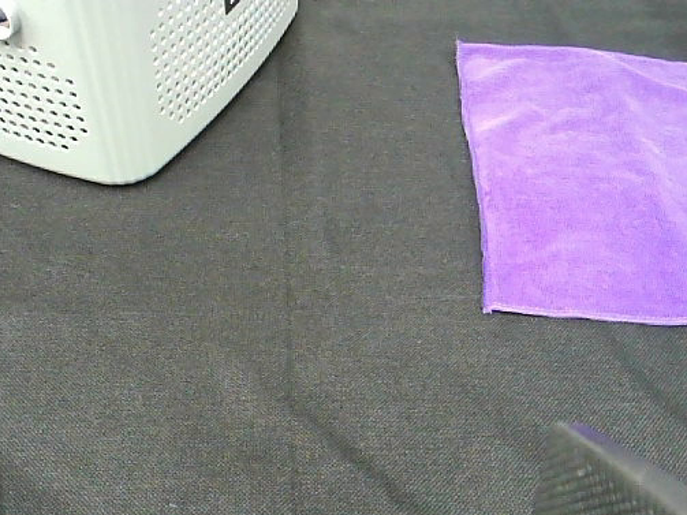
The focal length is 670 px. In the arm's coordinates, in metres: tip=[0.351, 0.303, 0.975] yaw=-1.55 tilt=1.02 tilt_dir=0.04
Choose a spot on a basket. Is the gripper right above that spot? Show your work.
Basket: pixel (97, 81)
Spot straight below the gripper: below the image
Gap right in the image ≈ -0.110 m
Gap up in the image ≈ 0.324 m
Image right, in the arm's axes = (cos(yaw), sin(yaw)) = (cos(-1.55), sin(-1.55)) = (0.021, -1.000)
Image up, in the arm's axes = (-sin(yaw), cos(yaw)) = (1.000, 0.021)
Move = gap right × image right + gap up × image up = -0.110 × (0.021, -1.000) + 0.324 × (1.000, 0.021) = (0.322, 0.117) m
New position = tip + move = (0.351, 0.303) + (0.322, 0.117) = (0.673, 0.420) m
Length of the move = √(0.322² + 0.117²) = 0.343 m
Lined up (within 0.02 m)? 0.343 ≥ 0.02, so no
